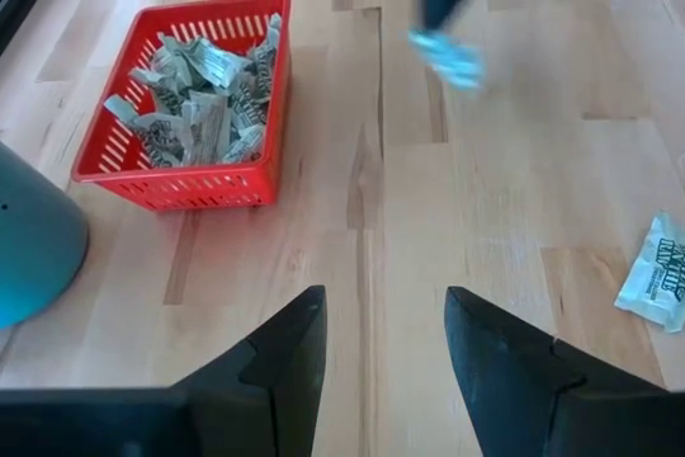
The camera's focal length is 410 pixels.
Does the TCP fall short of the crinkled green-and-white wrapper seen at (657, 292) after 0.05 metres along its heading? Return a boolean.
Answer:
True
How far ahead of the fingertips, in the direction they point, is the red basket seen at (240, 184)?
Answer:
Approx. 0.128 metres
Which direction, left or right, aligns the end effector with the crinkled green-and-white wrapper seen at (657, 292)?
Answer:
Right
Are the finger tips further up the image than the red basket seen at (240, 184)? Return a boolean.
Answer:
False
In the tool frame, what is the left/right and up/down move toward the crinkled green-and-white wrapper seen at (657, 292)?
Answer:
0.145 metres to the right, then 0.043 metres down
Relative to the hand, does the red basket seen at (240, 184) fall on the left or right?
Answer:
Left
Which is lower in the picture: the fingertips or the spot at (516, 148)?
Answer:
The fingertips
